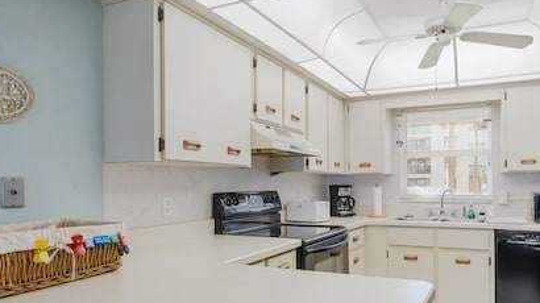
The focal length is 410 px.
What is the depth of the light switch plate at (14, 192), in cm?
159.4
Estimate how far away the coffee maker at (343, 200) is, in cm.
431.2
